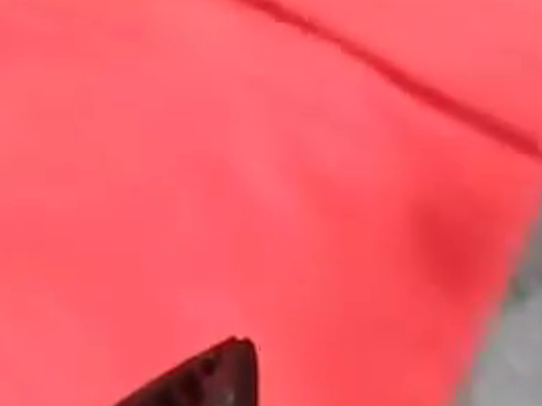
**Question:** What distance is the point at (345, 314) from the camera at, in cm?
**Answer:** about 18 cm

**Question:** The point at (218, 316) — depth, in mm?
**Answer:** about 176 mm

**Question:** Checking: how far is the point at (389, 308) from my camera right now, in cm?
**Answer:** about 18 cm

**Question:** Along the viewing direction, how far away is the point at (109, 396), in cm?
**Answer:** about 18 cm

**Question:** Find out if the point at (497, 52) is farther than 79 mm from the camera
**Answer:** yes

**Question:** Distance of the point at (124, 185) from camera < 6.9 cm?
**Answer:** no

